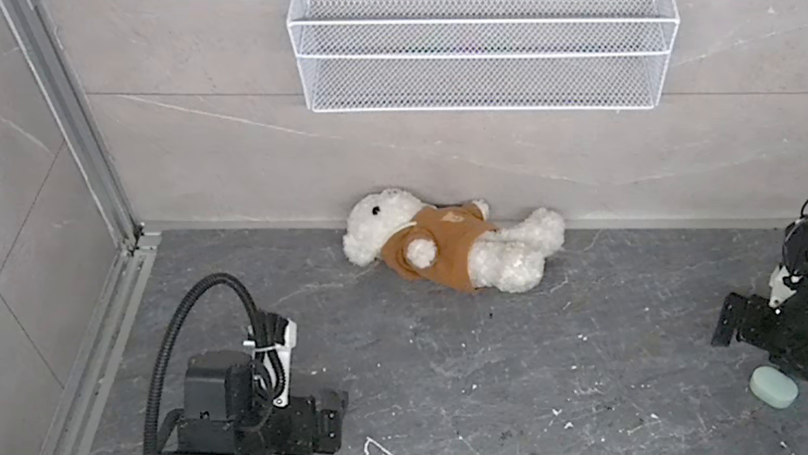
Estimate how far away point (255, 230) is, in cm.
123.4
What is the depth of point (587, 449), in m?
0.992
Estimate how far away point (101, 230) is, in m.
1.223
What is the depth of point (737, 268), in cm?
118.6
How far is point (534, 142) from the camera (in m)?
1.155
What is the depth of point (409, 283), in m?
1.151
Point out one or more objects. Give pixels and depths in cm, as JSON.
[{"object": "white teddy bear brown hoodie", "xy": [457, 242], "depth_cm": 109.2}, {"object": "white wire mesh basket", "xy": [484, 47], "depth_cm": 95.9}]
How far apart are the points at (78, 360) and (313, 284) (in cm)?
35.2
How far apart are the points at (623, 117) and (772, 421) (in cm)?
45.9
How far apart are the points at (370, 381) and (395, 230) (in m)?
0.219
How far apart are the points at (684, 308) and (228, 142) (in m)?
0.702
